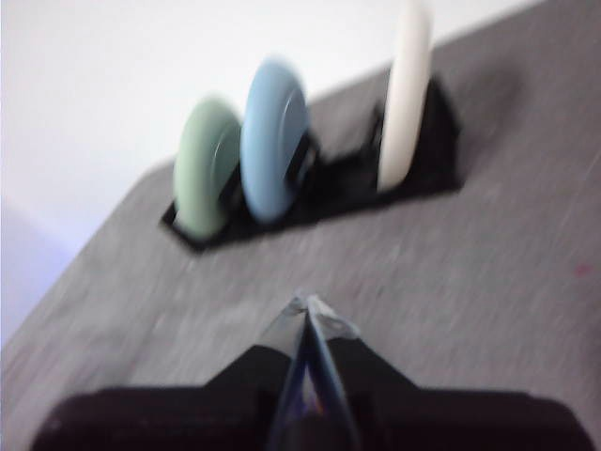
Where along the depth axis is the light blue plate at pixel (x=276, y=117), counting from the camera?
0.447 meters.
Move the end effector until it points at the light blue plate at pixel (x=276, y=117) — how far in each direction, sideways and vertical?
Left: 0.032 meters, up: 0.015 meters.
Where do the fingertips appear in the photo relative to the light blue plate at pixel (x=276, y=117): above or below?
Below.
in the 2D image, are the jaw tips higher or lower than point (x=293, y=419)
Higher.
